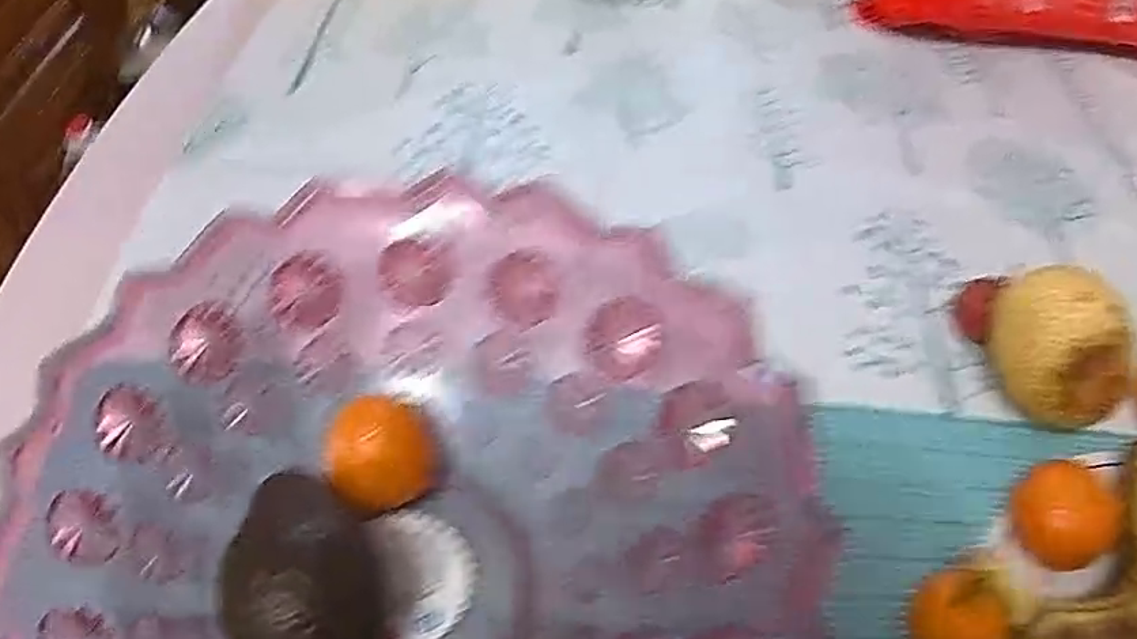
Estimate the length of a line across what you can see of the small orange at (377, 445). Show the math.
Actual size: about 4.1 cm
Edge pixels: (357, 397), (403, 507)
Size in the image = sqrt((403 - 357)^2 + (507 - 397)^2) = 119 px
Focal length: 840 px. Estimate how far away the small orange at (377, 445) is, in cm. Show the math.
Depth = focal length * actual size / size in the image = 840 * 4.1 / 119 = 28.9 cm
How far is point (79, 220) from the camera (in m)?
0.379
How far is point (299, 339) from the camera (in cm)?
30.5
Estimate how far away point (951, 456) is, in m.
0.334
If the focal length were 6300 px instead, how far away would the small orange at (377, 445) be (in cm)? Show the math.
Depth = focal length * actual size / size in the image = 6300 * 4.1 / 119 = 217.1 cm
